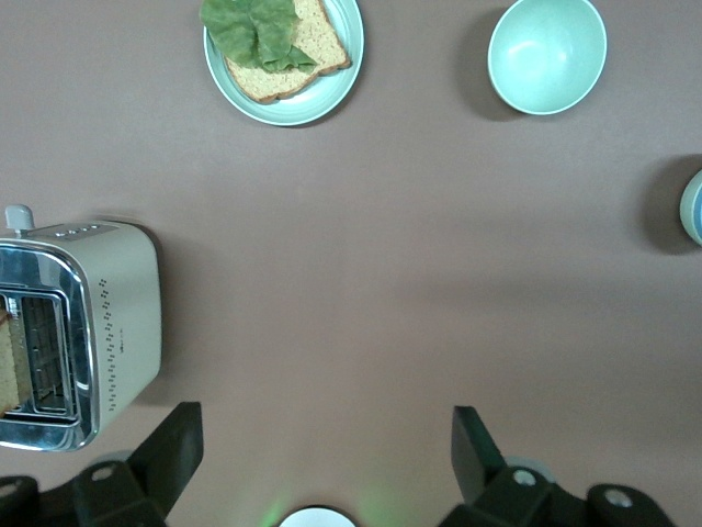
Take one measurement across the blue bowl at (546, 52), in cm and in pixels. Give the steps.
Physical span ≈ 13.3 cm
Edges: (488, 57), (604, 57)
Apparent span = 604 - 488 = 116 px
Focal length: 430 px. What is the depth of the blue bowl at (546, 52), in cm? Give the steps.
Depth = focal length · physical span / apparent span = 430 · 13.3 / 116 = 49.3 cm
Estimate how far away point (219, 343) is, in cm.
64.6
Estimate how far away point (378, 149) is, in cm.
57.3
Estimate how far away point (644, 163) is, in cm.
56.5
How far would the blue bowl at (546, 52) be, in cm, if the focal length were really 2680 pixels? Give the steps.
Depth = focal length · physical span / apparent span = 2680 · 13.3 / 116 = 307.3 cm
